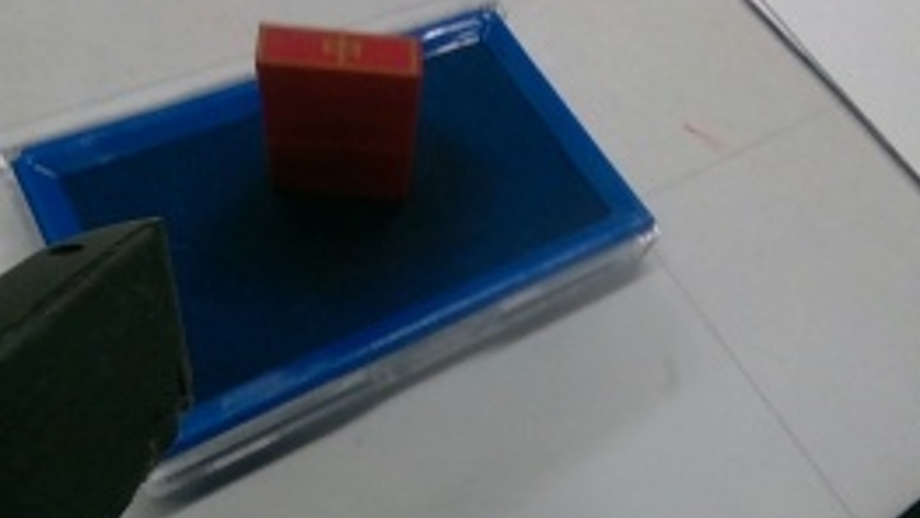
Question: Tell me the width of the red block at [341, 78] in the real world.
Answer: 0.031 m

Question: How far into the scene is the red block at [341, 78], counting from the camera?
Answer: 0.154 m

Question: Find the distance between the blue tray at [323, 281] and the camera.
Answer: 0.175 m

